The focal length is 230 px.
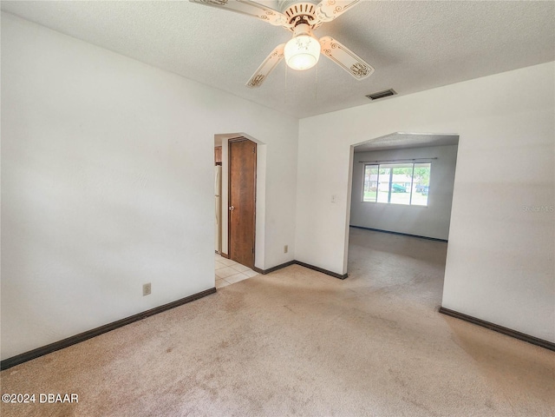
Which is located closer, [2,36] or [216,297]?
[2,36]

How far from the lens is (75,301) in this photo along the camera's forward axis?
6.38 feet

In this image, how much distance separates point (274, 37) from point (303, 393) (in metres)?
2.47

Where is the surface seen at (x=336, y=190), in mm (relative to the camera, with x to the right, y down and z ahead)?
(868, -260, 3422)

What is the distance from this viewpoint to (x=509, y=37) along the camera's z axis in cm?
166

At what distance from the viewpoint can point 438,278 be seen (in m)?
3.52

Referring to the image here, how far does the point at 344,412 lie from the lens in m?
1.42

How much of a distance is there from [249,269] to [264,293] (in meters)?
0.83

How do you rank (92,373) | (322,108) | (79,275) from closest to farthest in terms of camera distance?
(92,373)
(79,275)
(322,108)

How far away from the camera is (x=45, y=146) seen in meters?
1.75

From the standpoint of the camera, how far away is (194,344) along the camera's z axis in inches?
78.7

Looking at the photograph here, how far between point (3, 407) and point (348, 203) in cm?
350

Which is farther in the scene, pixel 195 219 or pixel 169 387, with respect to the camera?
pixel 195 219

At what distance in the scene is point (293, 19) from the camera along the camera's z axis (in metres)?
1.29

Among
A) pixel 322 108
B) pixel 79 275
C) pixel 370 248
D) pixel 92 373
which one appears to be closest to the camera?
pixel 92 373

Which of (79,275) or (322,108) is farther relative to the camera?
(322,108)

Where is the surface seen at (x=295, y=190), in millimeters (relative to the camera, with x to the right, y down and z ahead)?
(296, -296, 3900)

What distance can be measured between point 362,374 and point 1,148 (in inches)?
117

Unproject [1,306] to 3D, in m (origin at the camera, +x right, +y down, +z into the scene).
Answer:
(-1.95, 0.69, 1.65)

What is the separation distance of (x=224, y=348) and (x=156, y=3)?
98.0 inches

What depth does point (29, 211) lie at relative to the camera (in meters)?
1.72

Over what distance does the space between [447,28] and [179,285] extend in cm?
321

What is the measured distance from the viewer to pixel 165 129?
235 cm
